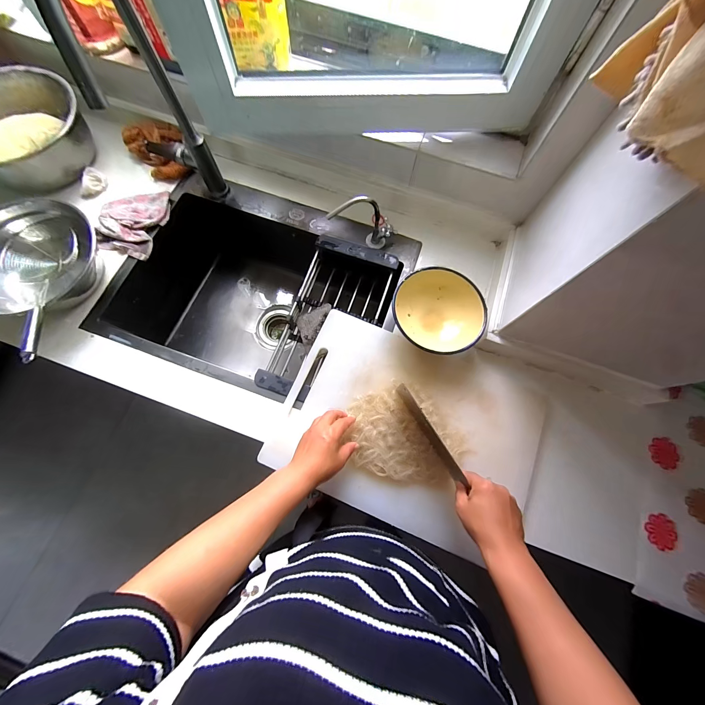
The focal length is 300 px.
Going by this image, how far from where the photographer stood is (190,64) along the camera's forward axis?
0.43 metres

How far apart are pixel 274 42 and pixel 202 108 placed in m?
0.17

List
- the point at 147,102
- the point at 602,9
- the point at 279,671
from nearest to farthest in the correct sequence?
1. the point at 279,671
2. the point at 602,9
3. the point at 147,102

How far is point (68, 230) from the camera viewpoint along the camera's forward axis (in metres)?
0.54

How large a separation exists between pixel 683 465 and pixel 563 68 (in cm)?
69.3

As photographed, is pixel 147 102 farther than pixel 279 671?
Yes

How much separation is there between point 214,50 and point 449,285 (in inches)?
19.77

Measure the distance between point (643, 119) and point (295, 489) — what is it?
18.12 inches

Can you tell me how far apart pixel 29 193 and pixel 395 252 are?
2.593 feet

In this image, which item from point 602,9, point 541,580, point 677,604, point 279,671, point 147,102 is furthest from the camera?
point 147,102

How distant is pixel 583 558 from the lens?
48.1 centimetres

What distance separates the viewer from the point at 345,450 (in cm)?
44.5

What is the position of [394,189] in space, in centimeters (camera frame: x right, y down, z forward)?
(9.2, -35.3, 64.1)

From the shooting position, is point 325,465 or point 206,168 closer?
point 325,465

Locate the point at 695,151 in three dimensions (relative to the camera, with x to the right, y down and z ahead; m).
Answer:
(0.218, -0.128, 0.188)

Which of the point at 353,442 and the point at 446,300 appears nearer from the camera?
the point at 353,442

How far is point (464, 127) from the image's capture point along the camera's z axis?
59.4 cm

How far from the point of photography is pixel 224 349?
0.75 metres

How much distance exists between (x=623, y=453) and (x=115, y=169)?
118.4 centimetres

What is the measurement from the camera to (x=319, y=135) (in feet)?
1.95

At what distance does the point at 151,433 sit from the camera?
52.79 inches

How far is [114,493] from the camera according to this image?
1.25 m

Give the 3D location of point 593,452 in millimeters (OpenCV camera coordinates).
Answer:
(430, 178, 528)
